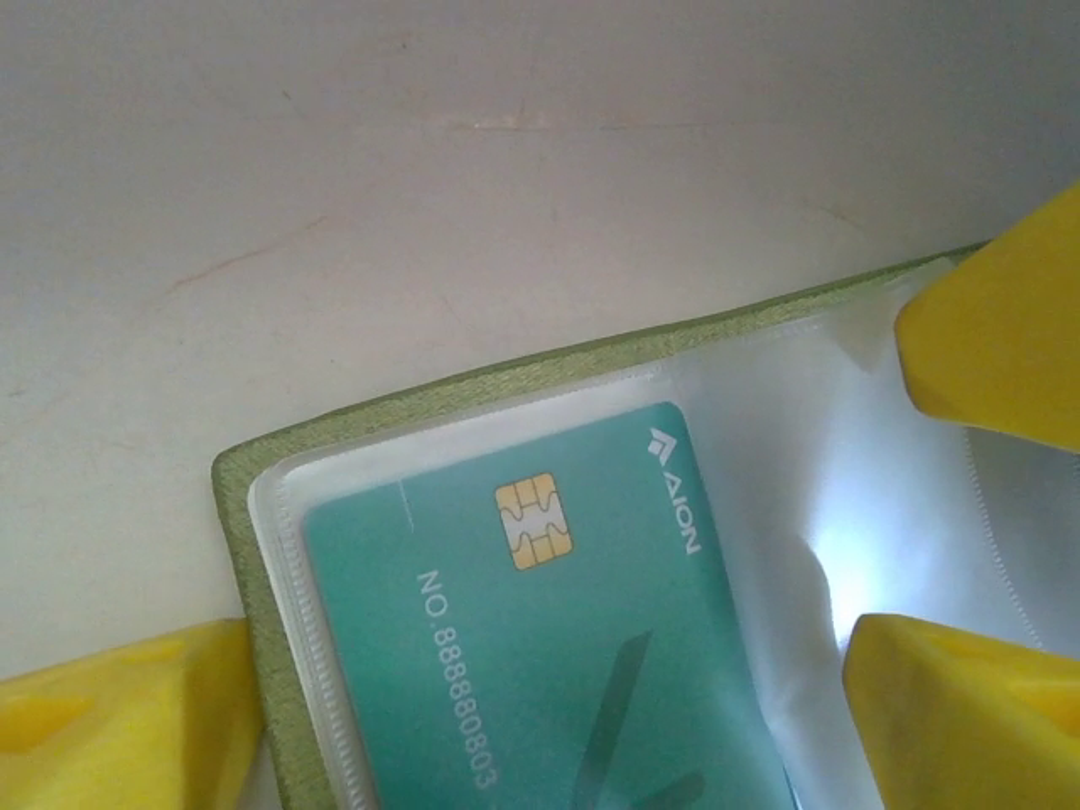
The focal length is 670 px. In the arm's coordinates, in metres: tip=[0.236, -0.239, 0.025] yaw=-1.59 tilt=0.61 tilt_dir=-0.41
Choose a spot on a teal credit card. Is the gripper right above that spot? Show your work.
Teal credit card: at (530, 611)
Spot straight below the gripper: (551, 651)
Offset right in the picture ≈ -0.004 m
Offset up in the picture ≈ 0.007 m
Picture right, in the arm's axes = (cos(yaw), sin(yaw)) = (cos(-1.59), sin(-1.59)) = (-0.019, -1.000)
Picture up, in the arm's axes = (-sin(yaw), cos(yaw)) = (1.000, -0.019)
Move = offset right × picture right + offset up × picture up = -0.004 × (-0.019, -1.000) + 0.007 × (1.000, -0.019) = (0.007, 0.004) m
New position = tip + move = (0.236, -0.239) + (0.007, 0.004) = (0.243, -0.235) m
Length of the move = √(0.007² + 0.004²) = 0.008 m
Lined up (within 0.02 m)? 0.008 < 0.02, so yes
